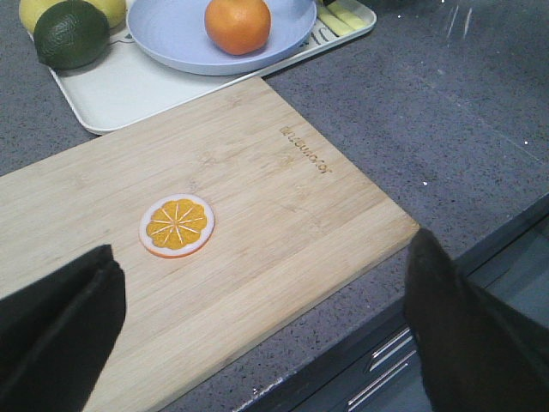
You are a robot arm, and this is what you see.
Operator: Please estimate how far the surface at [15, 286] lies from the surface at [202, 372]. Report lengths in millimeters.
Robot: 147 millimeters.
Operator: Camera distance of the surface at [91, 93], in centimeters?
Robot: 45.3 centimeters.
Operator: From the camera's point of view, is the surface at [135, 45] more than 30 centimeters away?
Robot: Yes.
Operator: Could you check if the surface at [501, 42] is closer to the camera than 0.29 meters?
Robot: No.
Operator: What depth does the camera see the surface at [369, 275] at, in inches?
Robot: 12.3 inches.
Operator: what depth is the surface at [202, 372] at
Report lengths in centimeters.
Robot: 26.3 centimeters.
